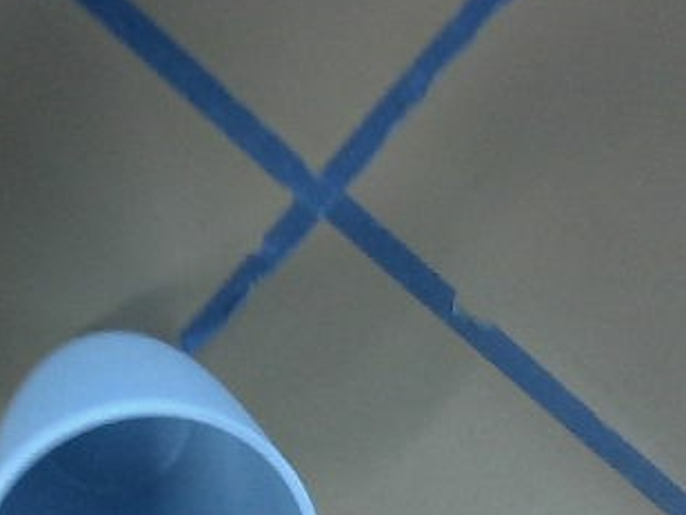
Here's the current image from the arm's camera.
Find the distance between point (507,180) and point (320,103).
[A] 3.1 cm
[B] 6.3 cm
[B] 6.3 cm
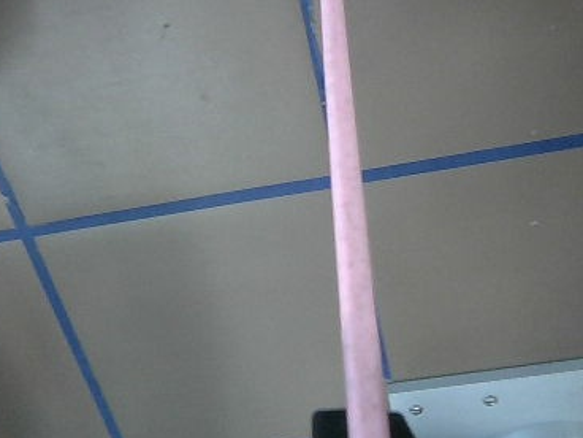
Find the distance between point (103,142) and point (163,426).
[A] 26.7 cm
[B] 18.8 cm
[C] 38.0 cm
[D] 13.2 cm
[A] 26.7 cm
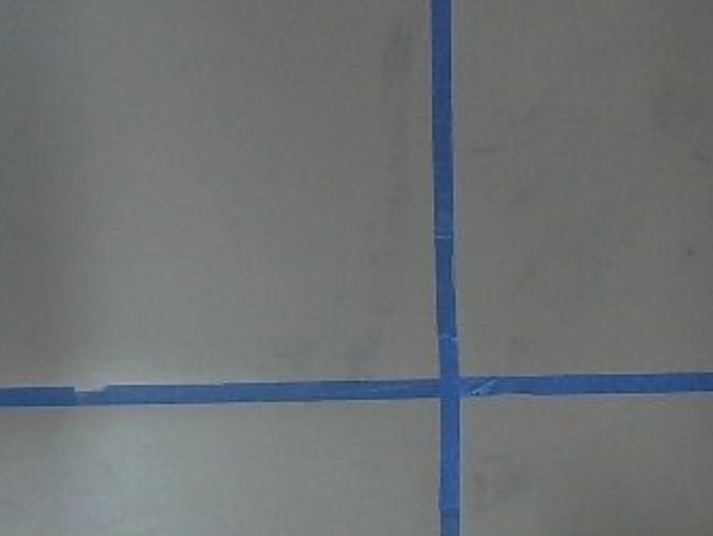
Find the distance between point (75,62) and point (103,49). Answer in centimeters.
1.5 cm
